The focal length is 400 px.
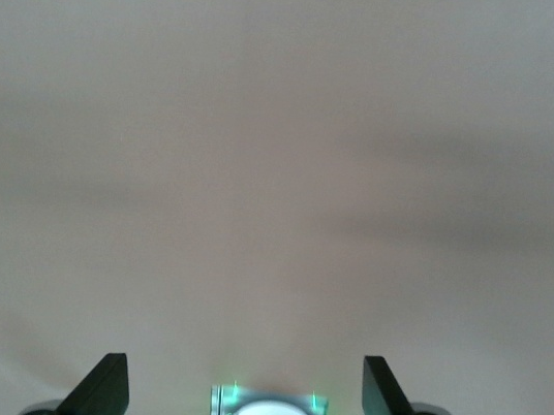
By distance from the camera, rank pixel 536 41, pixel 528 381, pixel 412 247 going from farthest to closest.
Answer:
pixel 528 381 → pixel 412 247 → pixel 536 41

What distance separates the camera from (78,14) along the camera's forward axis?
17.17 inches

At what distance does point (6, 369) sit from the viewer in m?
0.658

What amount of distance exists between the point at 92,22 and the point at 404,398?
47.8cm

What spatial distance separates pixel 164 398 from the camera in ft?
2.193

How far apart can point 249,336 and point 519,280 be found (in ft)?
1.286

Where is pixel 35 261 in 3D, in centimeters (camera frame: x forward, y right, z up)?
(56.8, -34.7, -7.8)

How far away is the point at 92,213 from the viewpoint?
0.532 metres

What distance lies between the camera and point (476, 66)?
0.438 m

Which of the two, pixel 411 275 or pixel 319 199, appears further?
pixel 411 275

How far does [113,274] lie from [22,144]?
20.7cm

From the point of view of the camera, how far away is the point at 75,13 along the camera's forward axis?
43.6 centimetres

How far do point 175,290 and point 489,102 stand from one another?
0.472m

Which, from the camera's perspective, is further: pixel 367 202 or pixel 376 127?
pixel 367 202

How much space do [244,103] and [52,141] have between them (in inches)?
9.69

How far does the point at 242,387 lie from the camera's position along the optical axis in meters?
0.649

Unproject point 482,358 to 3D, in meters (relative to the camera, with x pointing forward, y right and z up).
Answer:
(0.602, 0.314, -0.232)

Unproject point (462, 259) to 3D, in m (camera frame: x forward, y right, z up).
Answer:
(0.534, 0.250, -0.070)

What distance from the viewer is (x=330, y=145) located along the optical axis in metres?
0.481

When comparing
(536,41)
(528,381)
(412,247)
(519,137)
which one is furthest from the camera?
(528,381)

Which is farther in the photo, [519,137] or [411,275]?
[411,275]

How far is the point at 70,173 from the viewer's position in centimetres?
51.1

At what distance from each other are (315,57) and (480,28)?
17.4 cm
